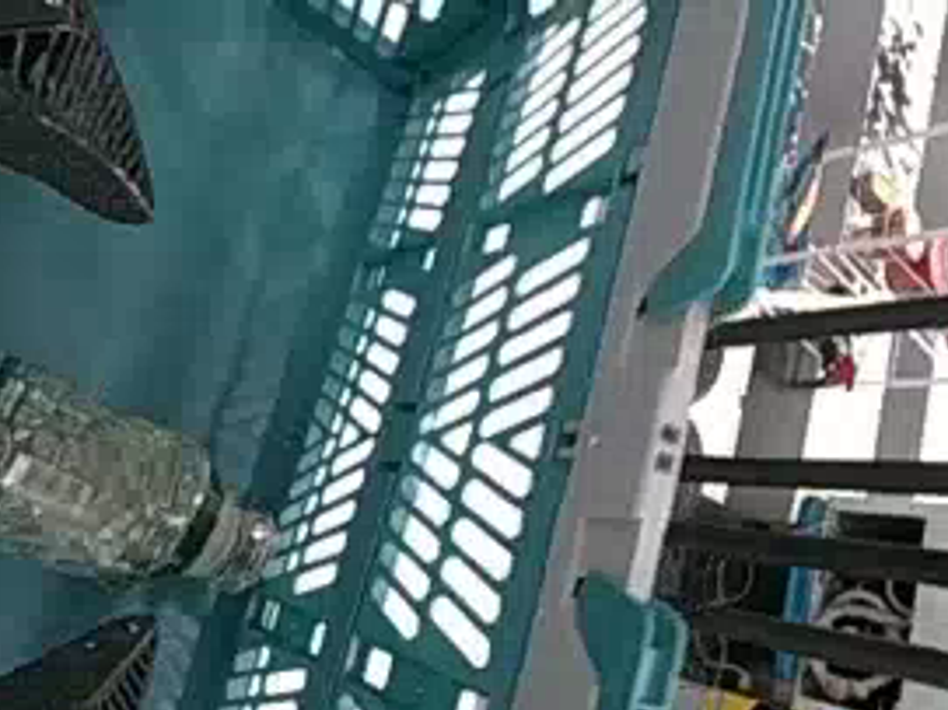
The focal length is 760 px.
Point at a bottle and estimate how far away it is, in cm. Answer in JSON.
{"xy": [82, 470], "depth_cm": 26.7}
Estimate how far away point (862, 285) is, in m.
1.767
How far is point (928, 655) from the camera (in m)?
1.191
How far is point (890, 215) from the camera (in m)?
1.621
